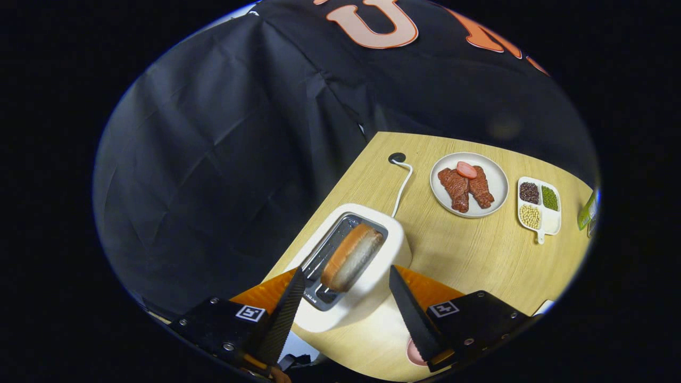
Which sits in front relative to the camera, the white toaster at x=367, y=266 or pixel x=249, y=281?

white toaster at x=367, y=266

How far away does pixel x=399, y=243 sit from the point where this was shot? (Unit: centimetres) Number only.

19.3

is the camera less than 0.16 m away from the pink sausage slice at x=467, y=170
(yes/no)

No.

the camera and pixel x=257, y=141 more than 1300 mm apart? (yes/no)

No.

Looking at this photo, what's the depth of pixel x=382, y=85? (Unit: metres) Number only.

0.630

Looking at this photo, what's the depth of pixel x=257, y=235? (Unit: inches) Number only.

29.9

